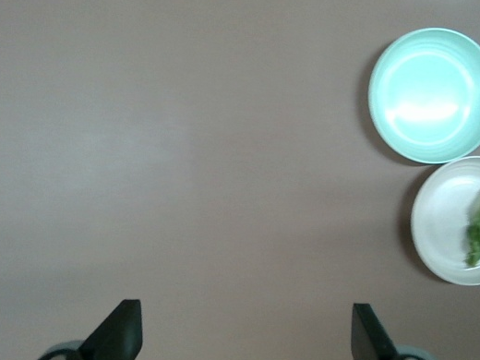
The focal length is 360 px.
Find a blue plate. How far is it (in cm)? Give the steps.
Pixel: (434, 83)
Opposite edges: (434, 28), (434, 162)
Apparent span = 162 - 28 = 134 px
Physical span: about 20.0 cm
Distance = focal length * physical span / apparent span = 360 * 20.0 / 134 = 53.7 cm
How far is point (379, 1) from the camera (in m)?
0.538
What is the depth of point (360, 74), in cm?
54.1
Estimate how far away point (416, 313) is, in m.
0.565
